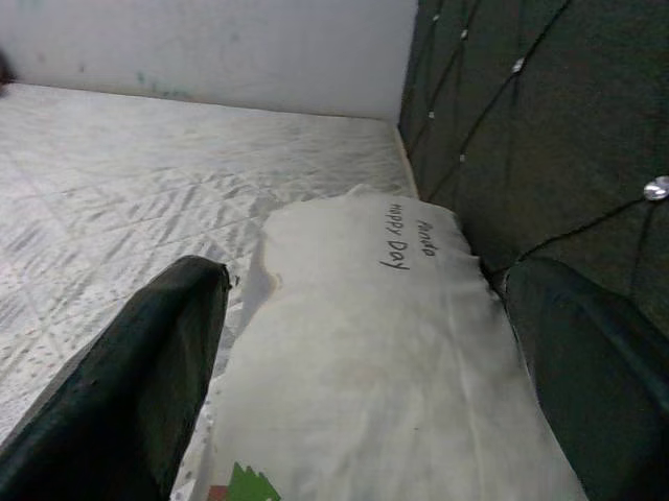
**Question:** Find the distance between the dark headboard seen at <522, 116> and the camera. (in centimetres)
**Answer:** 49.5 centimetres

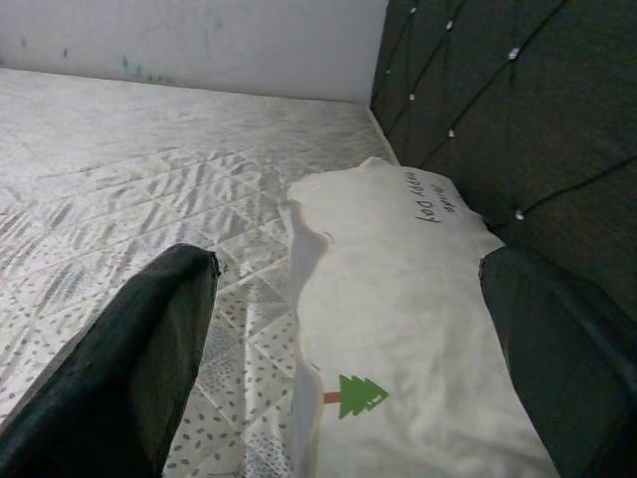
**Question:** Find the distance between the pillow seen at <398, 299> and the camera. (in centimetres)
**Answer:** 42.8 centimetres

